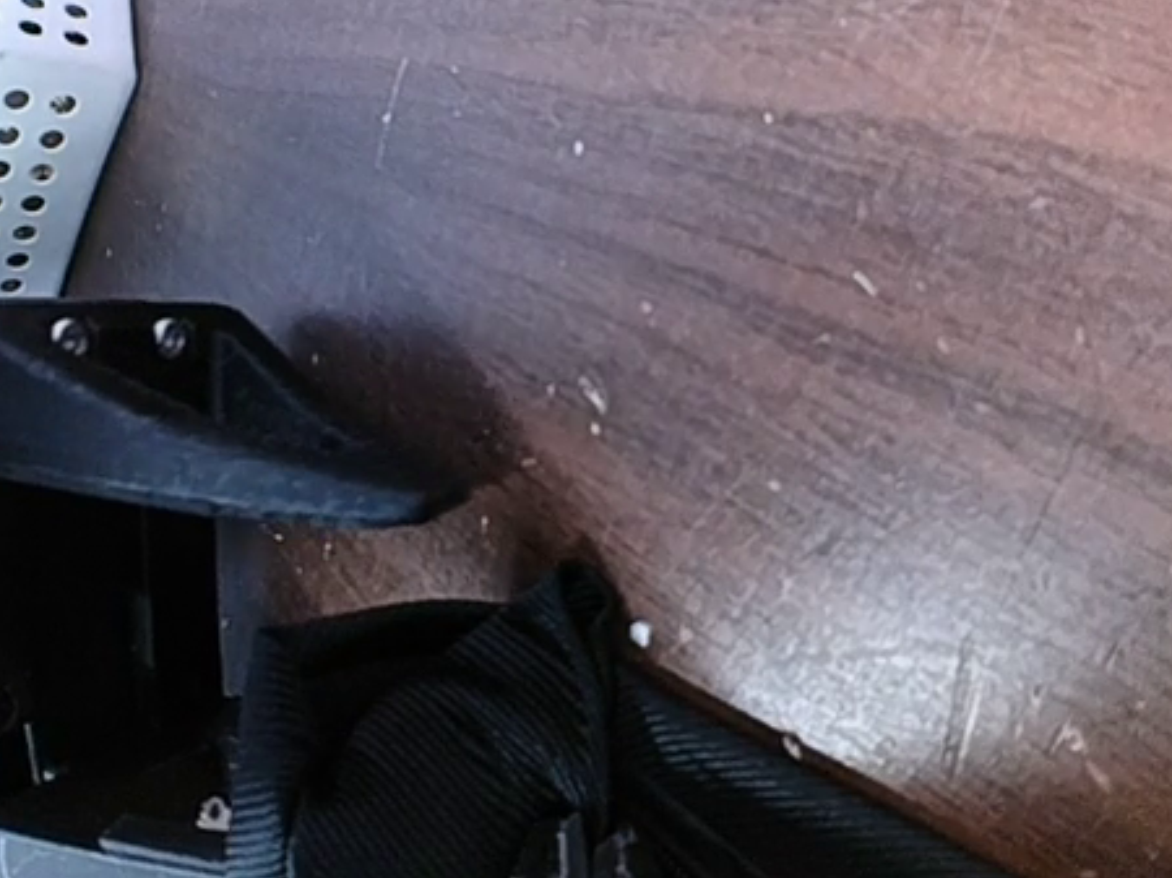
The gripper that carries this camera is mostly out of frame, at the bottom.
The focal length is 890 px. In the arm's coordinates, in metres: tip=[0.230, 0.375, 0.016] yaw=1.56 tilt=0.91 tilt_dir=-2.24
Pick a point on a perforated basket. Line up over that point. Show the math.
Perforated basket: at (11, 63)
Spot straight below the gripper: (592, 856)
Gap right in the picture ≈ -0.190 m
Gap up in the picture ≈ 0.161 m
Picture right, in the arm's axes = (cos(yaw), sin(yaw)) = (cos(1.56), sin(1.56)) = (0.011, 1.000)
Picture up, in the arm's axes = (-sin(yaw), cos(yaw)) = (-1.000, 0.011)
Move = gap right · picture right + gap up · picture up = -0.190 · (0.011, 1.000) + 0.161 · (-1.000, 0.011) = (-0.163, -0.188) m
Goal = tip + move = (0.230, 0.375) + (-0.163, -0.188) = (0.067, 0.187) m
Length of the move = √((-0.163)² + (-0.188)²) = 0.249 m
Lined up already (within 0.02 m)? 0.249 ≥ 0.02, so no
